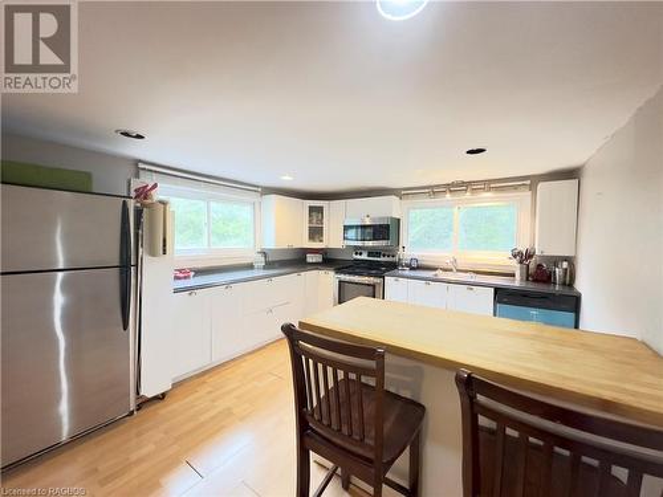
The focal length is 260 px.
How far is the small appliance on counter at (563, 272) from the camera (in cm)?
283.8
